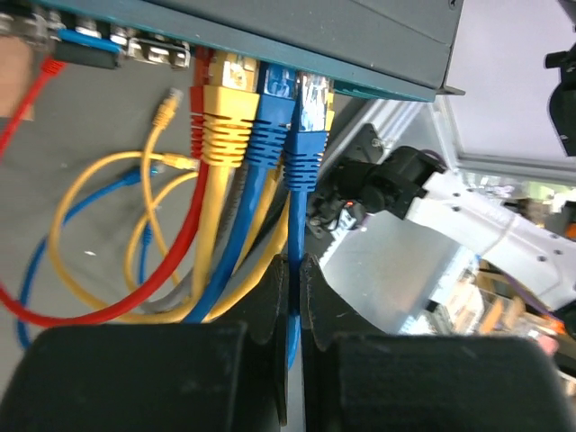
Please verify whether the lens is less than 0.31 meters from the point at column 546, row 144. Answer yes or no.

no

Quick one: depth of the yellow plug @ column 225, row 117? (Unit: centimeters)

10.1 centimeters

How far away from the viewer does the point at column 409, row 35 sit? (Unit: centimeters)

12.1 centimeters

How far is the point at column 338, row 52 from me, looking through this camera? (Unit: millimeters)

104 millimeters

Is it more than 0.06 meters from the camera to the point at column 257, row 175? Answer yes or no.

yes

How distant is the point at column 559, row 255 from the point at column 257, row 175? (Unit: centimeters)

41.0 centimeters

